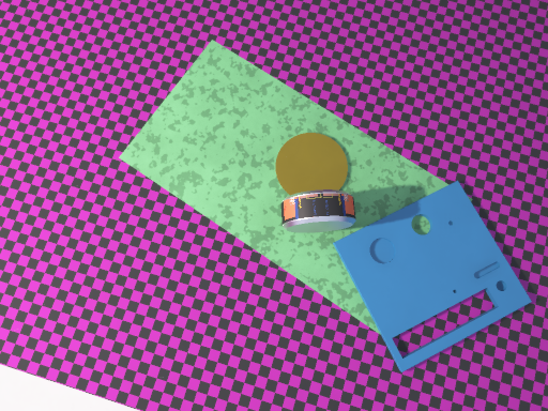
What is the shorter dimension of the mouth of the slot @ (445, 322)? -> 25 millimetres
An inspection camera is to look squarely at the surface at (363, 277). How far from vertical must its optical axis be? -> 0°
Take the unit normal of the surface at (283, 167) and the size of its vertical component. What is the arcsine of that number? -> 90°
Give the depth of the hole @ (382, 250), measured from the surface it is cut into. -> 5 millimetres
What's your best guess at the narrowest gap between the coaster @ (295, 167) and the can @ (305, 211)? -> 5 millimetres
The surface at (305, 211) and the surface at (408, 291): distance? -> 168 millimetres
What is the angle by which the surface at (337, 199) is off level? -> 26°
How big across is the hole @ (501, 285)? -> 13 millimetres
